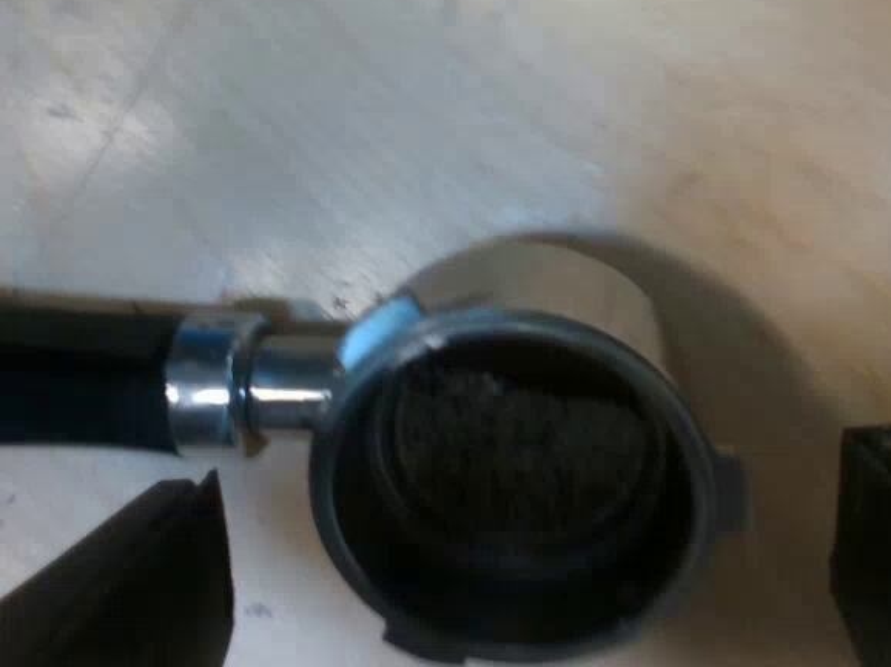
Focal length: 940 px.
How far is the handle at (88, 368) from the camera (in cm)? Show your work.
Actual size ≈ 2.3 cm
Endpoints: (84, 442), (91, 313)
Size in pixels = √((91 - 84)² + (442 - 313)²) = 129 px
Distance from the camera = focal length · actual size / size in pixels = 940 · 2.3 / 129 = 16.8 cm
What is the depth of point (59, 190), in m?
0.181
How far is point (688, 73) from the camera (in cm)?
16.4
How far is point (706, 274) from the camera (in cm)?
16.7
